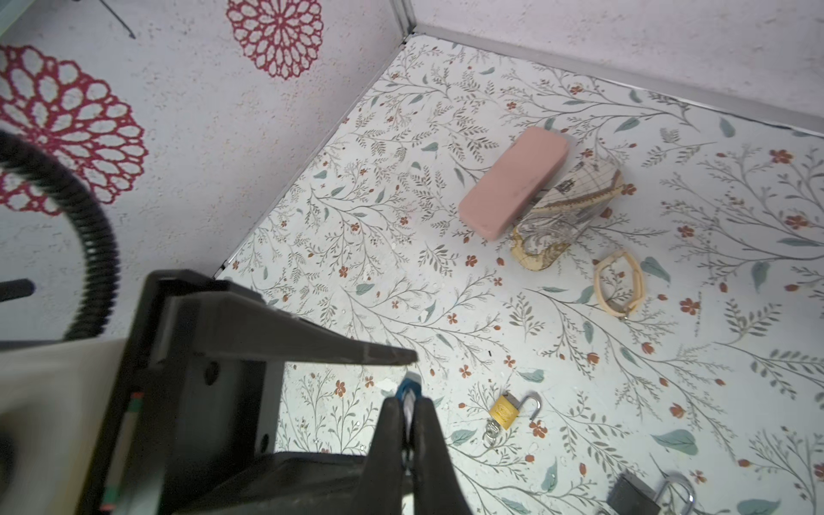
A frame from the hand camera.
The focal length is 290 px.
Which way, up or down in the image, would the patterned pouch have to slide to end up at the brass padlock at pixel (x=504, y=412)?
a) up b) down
b
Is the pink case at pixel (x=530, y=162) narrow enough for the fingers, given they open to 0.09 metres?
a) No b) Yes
b
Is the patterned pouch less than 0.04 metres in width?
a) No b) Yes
a
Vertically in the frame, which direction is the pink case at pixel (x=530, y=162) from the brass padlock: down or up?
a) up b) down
a
